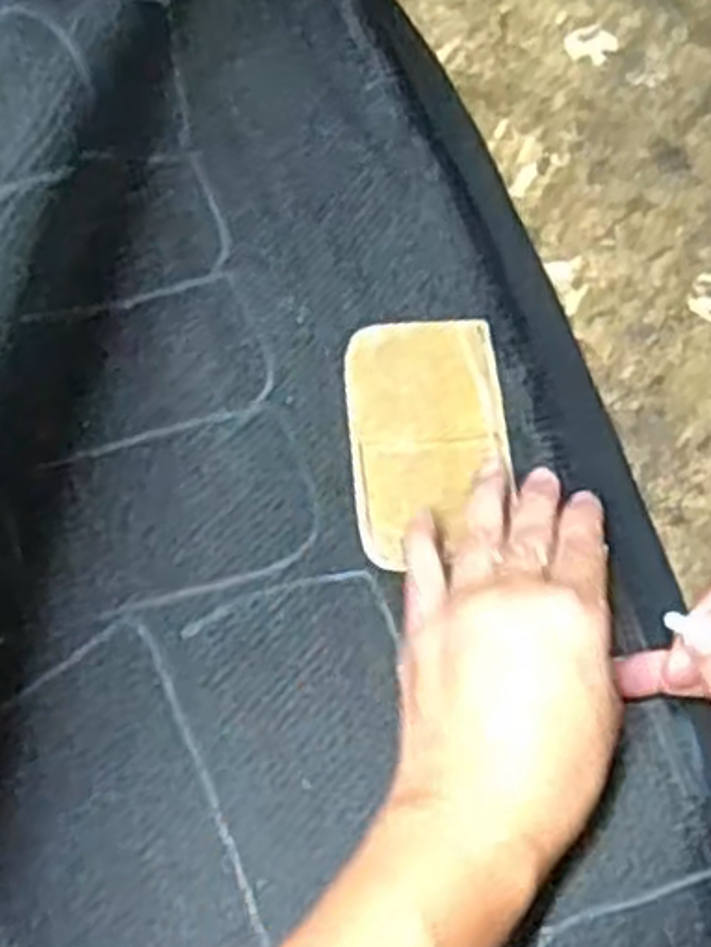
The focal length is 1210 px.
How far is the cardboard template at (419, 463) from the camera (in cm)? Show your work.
Edge pixels: (377, 325), (401, 573)
Physical size ≈ 9.4 cm
Apparent size = √((401 - 377)² + (573 - 325)²) = 249 px
Depth = focal length × physical size / apparent size = 1210 × 9.4 / 249 = 45.7 cm
